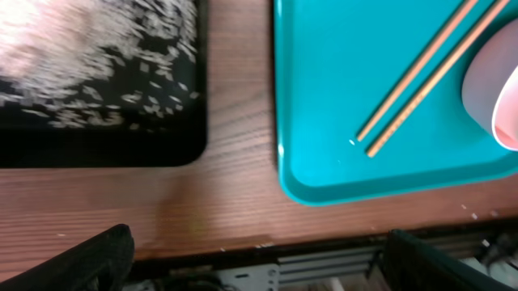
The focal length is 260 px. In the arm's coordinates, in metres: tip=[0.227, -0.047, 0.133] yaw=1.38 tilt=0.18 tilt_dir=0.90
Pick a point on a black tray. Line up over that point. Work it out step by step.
Black tray: at (36, 145)
Where the gripper would land: (231, 98)
Gap right in the image ≈ -0.150 m
Gap up in the image ≈ -0.025 m
Image right, in the arm's axes = (cos(yaw), sin(yaw)) = (cos(1.38), sin(1.38)) = (0.190, 0.982)
Image up, in the arm's axes = (-sin(yaw), cos(yaw)) = (-0.982, 0.190)
Move = gap right × image right + gap up × image up = -0.150 × (0.190, 0.982) + (-0.025) × (-0.982, 0.190) = (-0.004, -0.152) m
New position = tip + move = (0.227, -0.047) + (-0.004, -0.152) = (0.223, -0.199) m
Length of the move = √((-0.004)² + (-0.152)²) = 0.152 m
Lined up before the move (within 0.02 m)? 0.152 ≥ 0.02, so no
